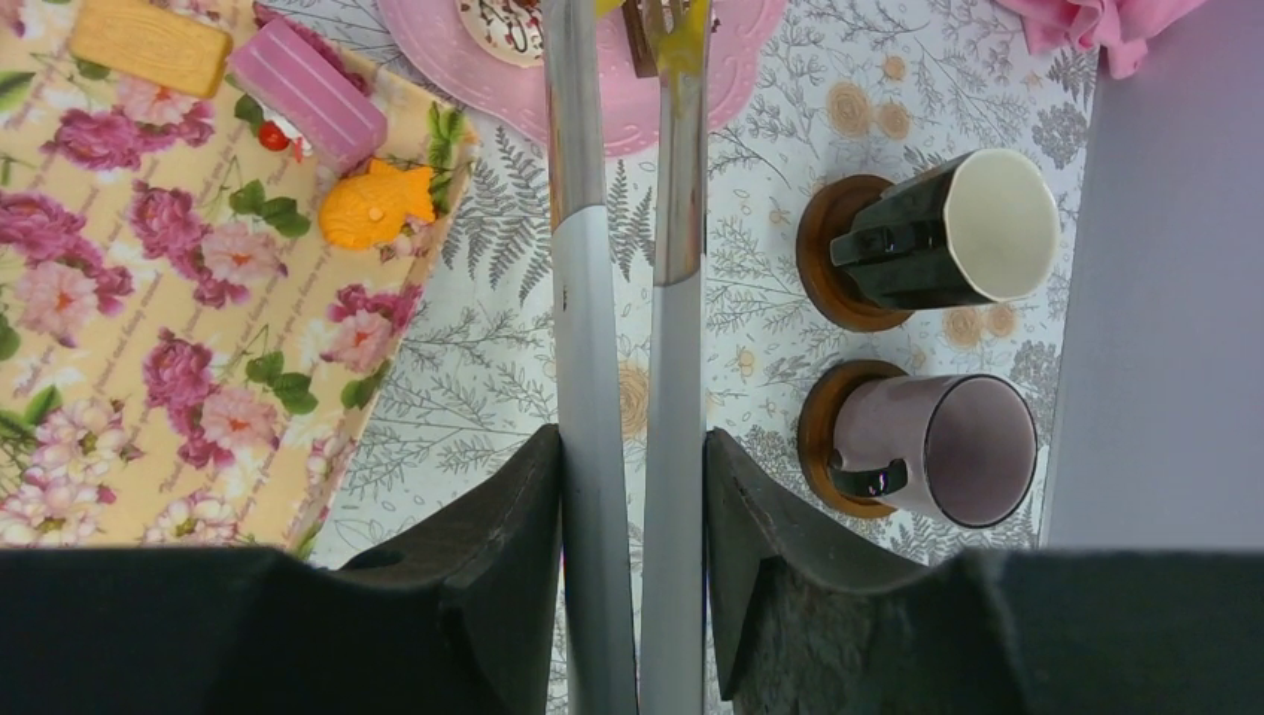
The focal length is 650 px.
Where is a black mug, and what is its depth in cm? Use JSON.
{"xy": [950, 246], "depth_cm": 32.7}
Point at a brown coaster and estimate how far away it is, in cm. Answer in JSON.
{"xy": [848, 194], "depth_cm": 43.7}
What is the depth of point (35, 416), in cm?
28.3
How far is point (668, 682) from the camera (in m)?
0.122
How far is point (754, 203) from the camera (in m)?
0.424
